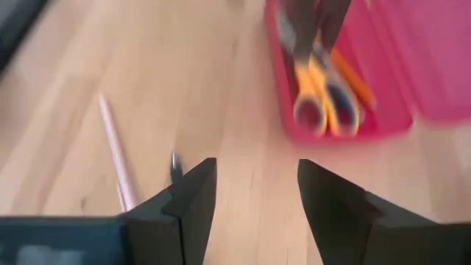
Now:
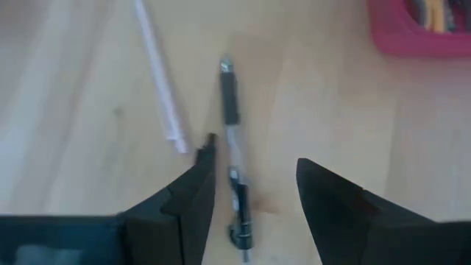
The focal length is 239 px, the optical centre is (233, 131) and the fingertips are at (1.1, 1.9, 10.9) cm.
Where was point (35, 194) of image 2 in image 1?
out of view
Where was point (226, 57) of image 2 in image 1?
[175, 150]
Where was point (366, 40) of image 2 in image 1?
[279, 133]
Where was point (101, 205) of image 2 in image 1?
out of view
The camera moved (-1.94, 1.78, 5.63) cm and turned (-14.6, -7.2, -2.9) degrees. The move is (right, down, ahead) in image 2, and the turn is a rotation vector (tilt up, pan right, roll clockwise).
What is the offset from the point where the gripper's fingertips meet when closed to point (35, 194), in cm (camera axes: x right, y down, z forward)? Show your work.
In image 1: out of view, so can't triangulate
Depth by eye ≈ 15.9 cm
Right of the camera ≈ -13.4 cm
Down from the camera ≈ 4.3 cm
From the fingertips = (right, down, depth) − fingertips = (-13.4, 4.3, 15.9) − (1.1, 1.9, 10.9) = (-14.5, 2.4, 5.0) cm
Is that point where the fingertips would close? no
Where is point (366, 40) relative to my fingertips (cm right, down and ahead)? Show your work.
In image 1: (279, 133)
Lens distortion: small
With the camera's turn undone = (279, 133) rotated by (14.6, 7.2, 2.9) degrees = (315, 73)
Shift in x = 315 − 366 = -51 px
Pixels from centre = 315 − 233 = 82 px
Depth = (focal length × move right − pixels from centre × move ahead) / shift = (239 × (-1.94) − 82 × 5.63) / (-51) = (-463.66 − 461.66) / (-51) = -925.32 / (-51) = 18.1 cm
Right of the camera ≈ 10.2 cm
Down from the camera ≈ -7.0 cm
From the fingertips = (right, down, depth) − fingertips = (10.2, -7.0, 18.1) − (1.1, 1.9, 10.9) = (9.1, -8.9, 7.2) cm
Is that point where the fingertips would close? no
